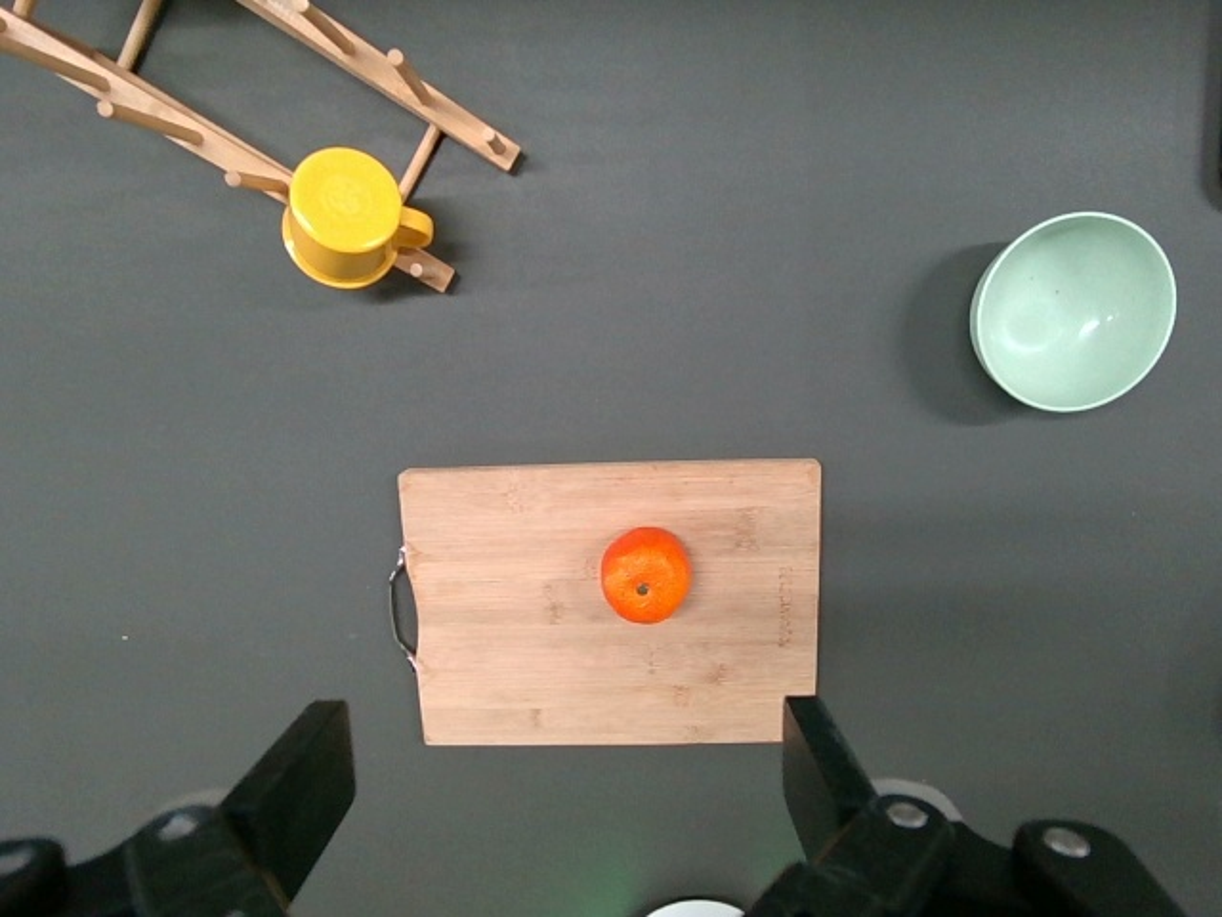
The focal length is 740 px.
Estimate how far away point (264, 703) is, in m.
0.64
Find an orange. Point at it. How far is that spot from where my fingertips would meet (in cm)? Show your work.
Where the fingertips would meet: pixel (570, 746), depth ≈ 16.4 cm
Orange: pixel (646, 574), depth ≈ 53.4 cm
Ahead = object depth - fingertip depth = 53.4 - 16.4 = 37.0 cm
Right of the fingertips ≈ 3.2 cm
Down from the fingertips ≈ 1.5 cm
Total distance = sqrt(ahead^2 + right^2 + down^2) = sqrt(37.0^2 + 3.2^2 + 1.5^2) = 37.2 cm
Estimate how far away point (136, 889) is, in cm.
9.3
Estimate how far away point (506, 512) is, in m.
0.59
